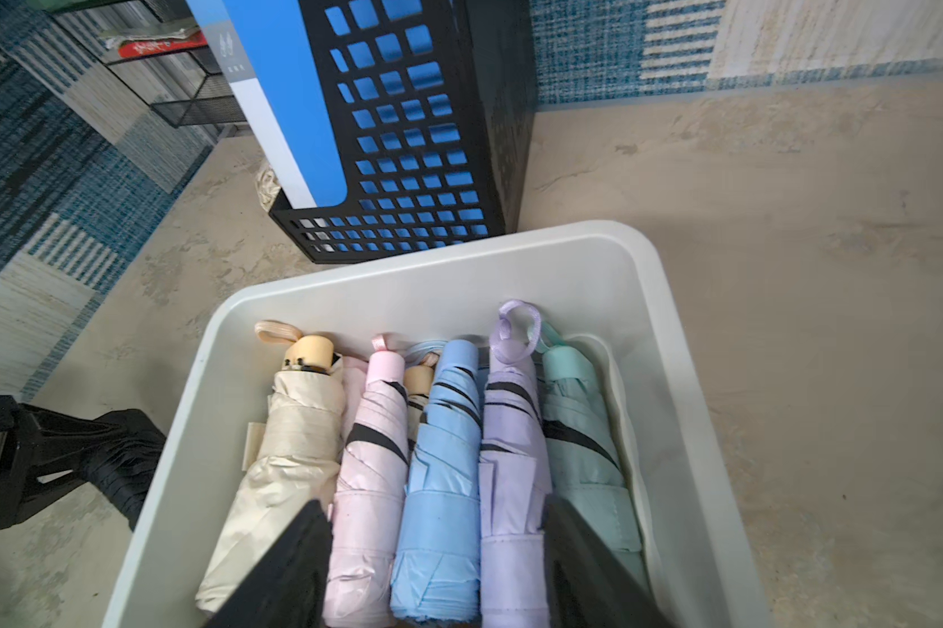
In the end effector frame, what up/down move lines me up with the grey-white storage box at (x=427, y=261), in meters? 0.007 m up
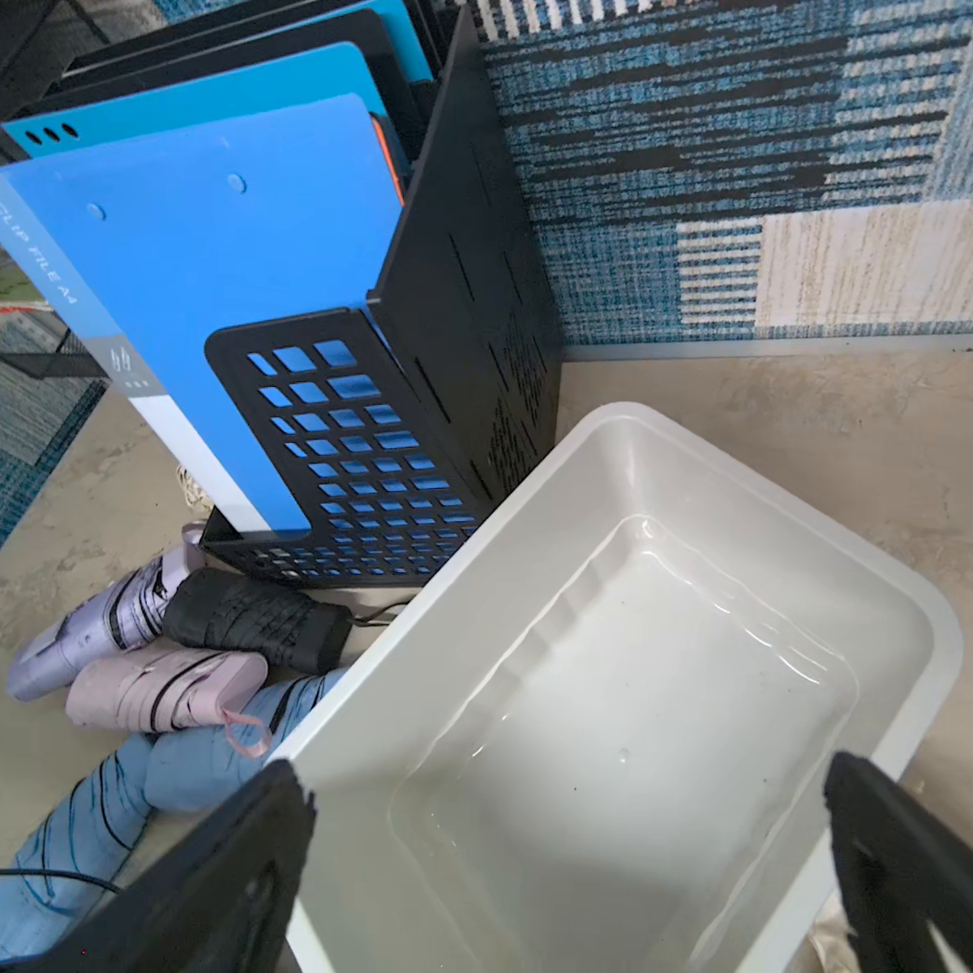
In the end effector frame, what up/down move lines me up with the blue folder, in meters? 0.048 m up
